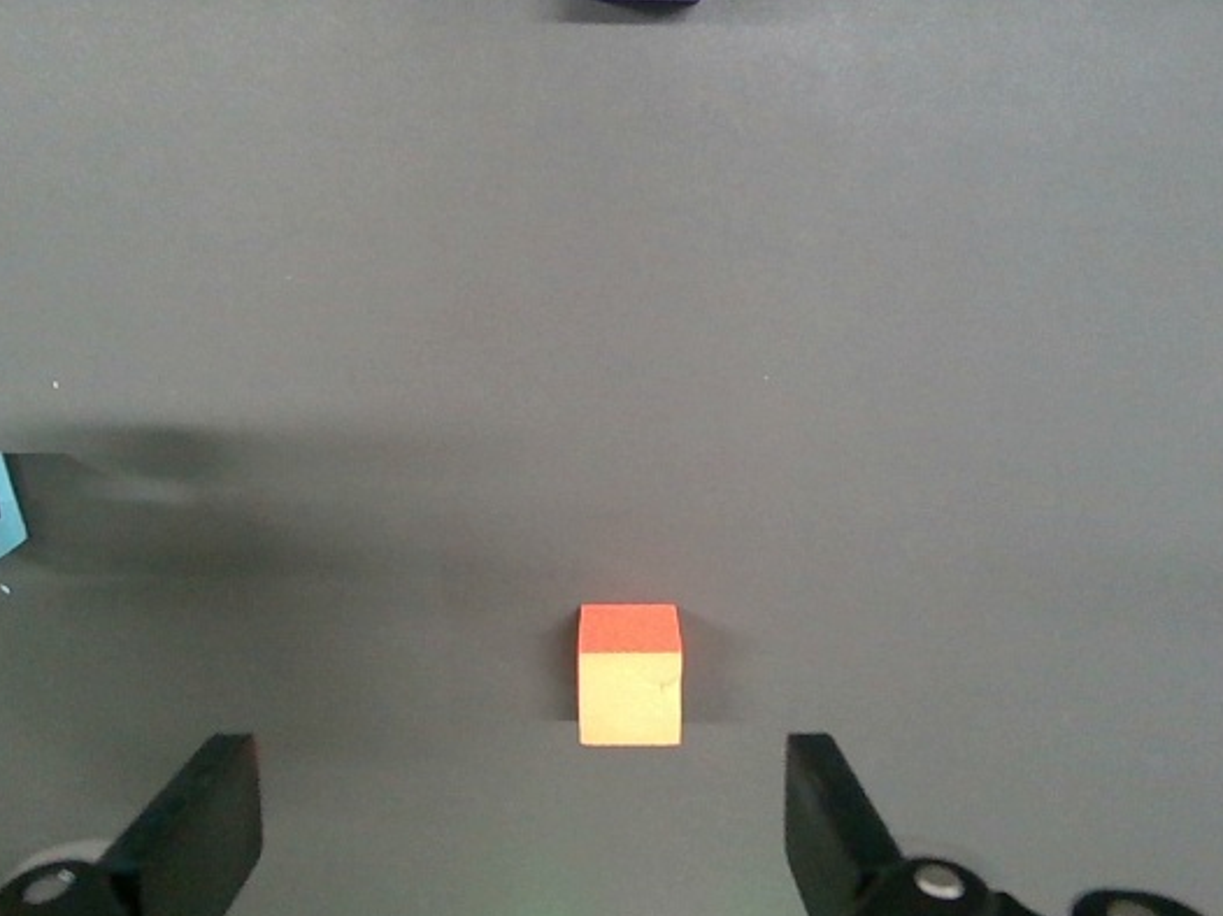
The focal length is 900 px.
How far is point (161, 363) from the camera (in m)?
0.540
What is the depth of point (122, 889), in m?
0.114
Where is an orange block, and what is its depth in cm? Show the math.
Location: (628, 640)
Endpoints: (631, 605), (631, 745)
Span in pixels = 745 − 605 = 140 px
True span ≈ 8.3 cm
Depth = focal length × true span ÷ span in pixels = 900 × 8.3 ÷ 140 = 53.4 cm
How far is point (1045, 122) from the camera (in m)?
0.477
